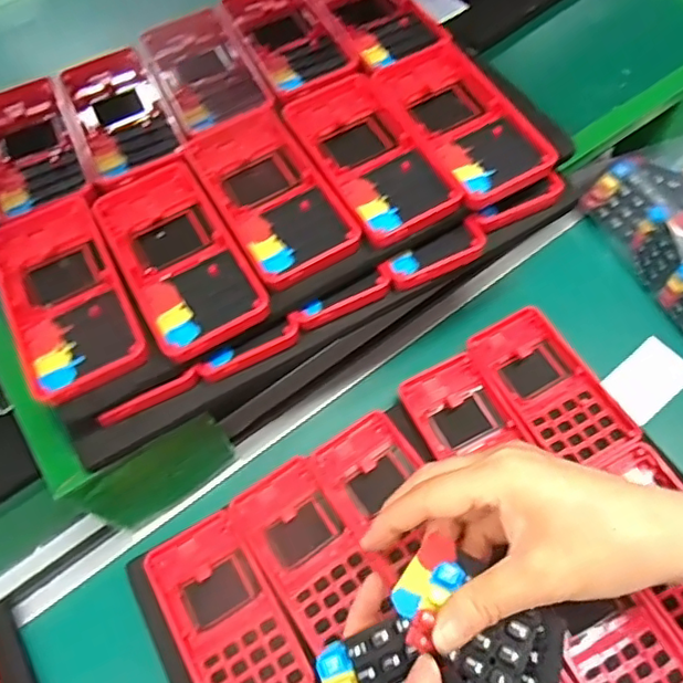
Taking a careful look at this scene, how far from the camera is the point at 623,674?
1.167 feet

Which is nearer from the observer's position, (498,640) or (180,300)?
(498,640)

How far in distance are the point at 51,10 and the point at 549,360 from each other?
616 millimetres

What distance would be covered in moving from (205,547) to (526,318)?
10.93 inches

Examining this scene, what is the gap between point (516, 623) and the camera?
0.956ft

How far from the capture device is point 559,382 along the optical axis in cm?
44.2

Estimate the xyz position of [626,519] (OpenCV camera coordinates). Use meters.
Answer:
(0.125, 0.078, 0.273)

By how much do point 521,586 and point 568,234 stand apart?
1.116ft

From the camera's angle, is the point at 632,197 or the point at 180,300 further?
the point at 632,197

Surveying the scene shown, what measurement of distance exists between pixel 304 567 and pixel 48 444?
6.78 inches

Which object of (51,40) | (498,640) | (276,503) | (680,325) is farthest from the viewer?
(51,40)

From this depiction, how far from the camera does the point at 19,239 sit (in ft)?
1.23

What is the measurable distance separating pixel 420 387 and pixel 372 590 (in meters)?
0.16

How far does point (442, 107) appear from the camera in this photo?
0.42 m

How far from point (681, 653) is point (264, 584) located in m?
0.24

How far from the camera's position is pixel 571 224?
52.8 cm

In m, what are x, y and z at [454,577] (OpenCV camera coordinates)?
(0.056, 0.117, 0.309)

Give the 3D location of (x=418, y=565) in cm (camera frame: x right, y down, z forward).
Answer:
(3.9, 11.5, 32.0)

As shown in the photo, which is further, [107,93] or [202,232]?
[107,93]

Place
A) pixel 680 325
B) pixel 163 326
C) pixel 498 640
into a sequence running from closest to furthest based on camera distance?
pixel 498 640
pixel 163 326
pixel 680 325

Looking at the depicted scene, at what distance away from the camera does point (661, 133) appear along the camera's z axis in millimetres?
496

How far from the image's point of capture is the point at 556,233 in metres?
0.53

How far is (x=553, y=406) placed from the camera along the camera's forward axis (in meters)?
0.43
